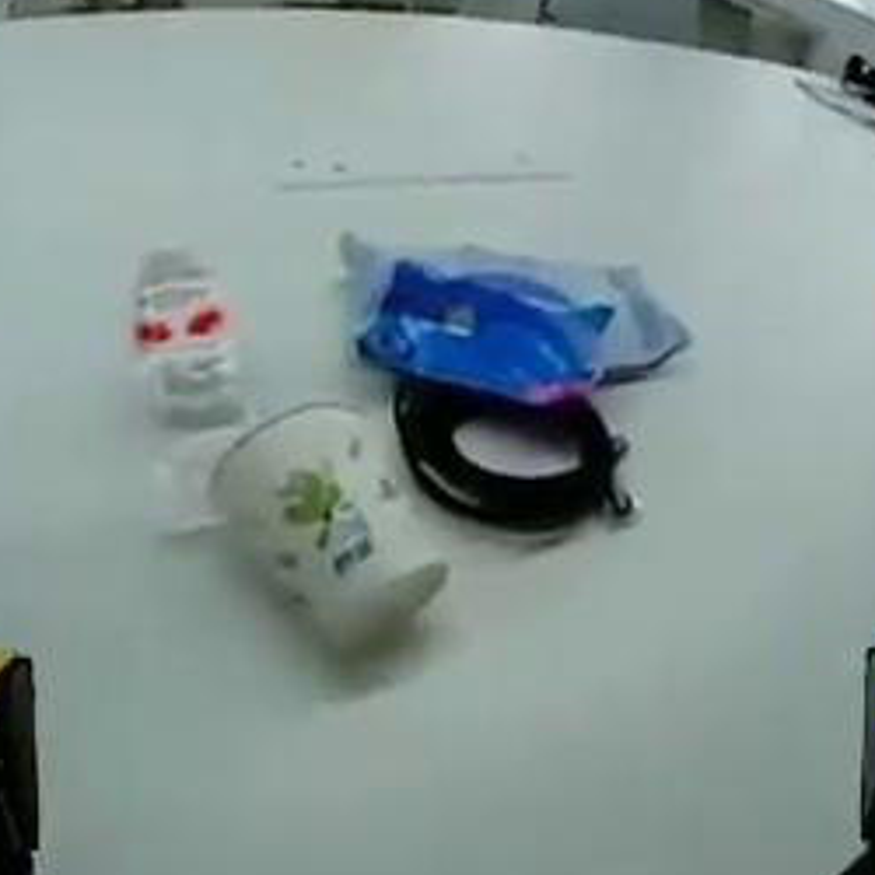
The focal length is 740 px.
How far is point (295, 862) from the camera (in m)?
0.20
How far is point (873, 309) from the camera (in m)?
0.62
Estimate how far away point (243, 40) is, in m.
0.90
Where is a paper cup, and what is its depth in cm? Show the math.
Location: (309, 498)
Endpoints: (261, 569), (398, 484)
Size in the image = sqrt((398 - 261)**2 + (569 - 484)**2) = 161 px
Actual size ~ 6.2 cm
Depth = focal length * actual size / size in the image = 740 * 6.2 / 161 = 28.5 cm
